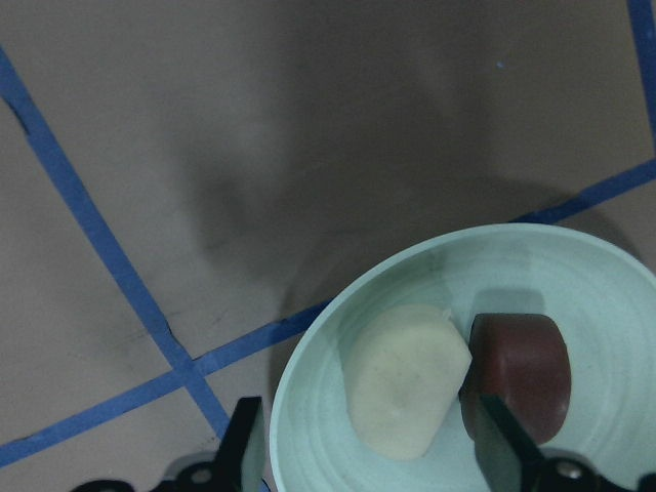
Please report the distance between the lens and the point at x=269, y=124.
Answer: About 7.6 in.
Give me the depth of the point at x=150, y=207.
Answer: About 7.8 in.
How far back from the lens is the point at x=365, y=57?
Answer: About 7.4 in.
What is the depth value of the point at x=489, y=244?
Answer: About 8.0 in.
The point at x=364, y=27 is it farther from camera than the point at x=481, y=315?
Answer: No.
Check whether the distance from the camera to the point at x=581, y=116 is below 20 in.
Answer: Yes.
